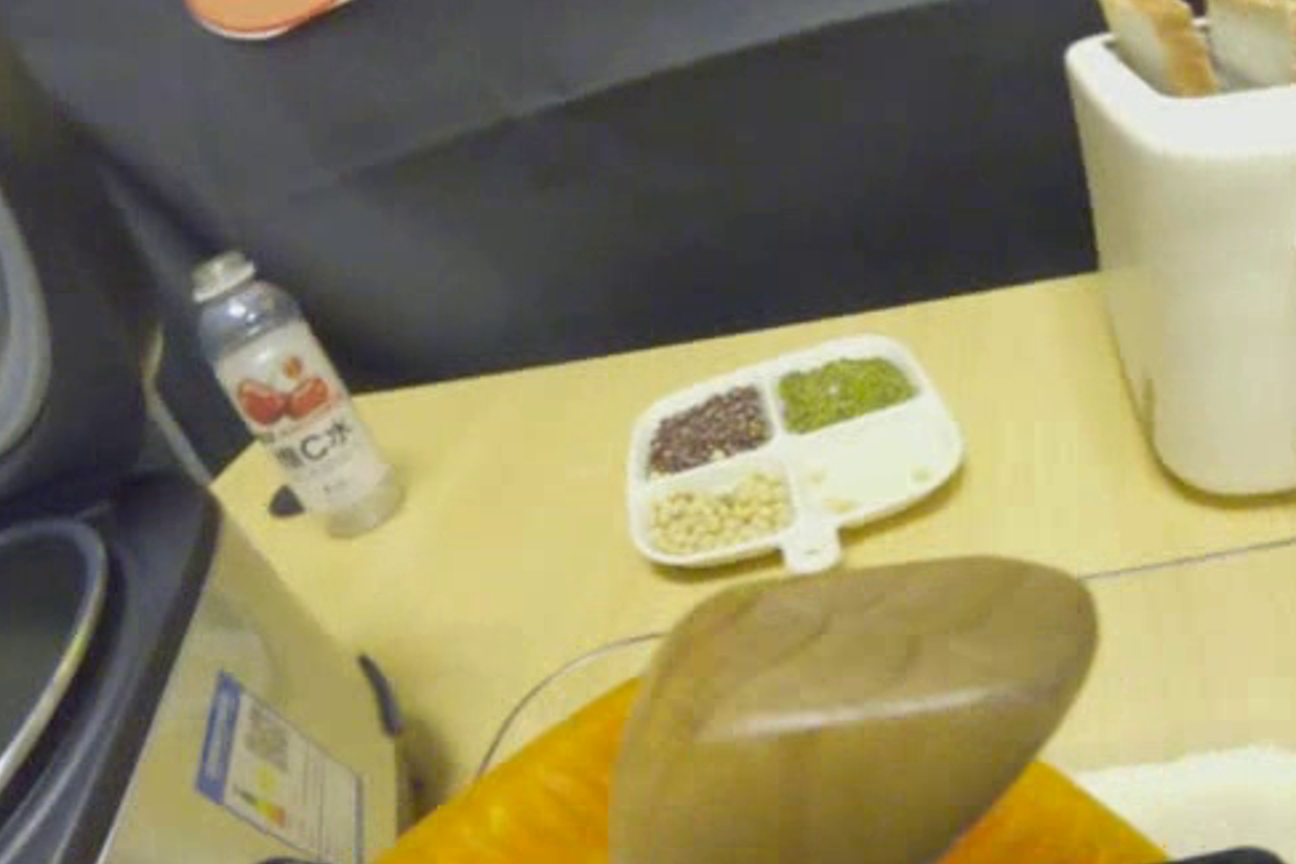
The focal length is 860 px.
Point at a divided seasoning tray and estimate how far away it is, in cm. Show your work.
Position in the image: (777, 484)
Edges: (628, 519), (949, 412)
Size in pixels = √((949 - 628)² + (519 - 412)²) = 338 px
True size ≈ 16.0 cm
Distance = focal length · true size / size in pixels = 860 · 16.0 / 338 = 40.7 cm
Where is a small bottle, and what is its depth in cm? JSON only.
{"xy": [268, 358], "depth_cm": 40.2}
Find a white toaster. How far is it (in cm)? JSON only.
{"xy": [1276, 190], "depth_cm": 22.3}
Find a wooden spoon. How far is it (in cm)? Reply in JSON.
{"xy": [860, 692], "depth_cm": 5.7}
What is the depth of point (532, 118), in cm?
61.6
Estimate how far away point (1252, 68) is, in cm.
30.2
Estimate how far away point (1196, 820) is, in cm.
17.6
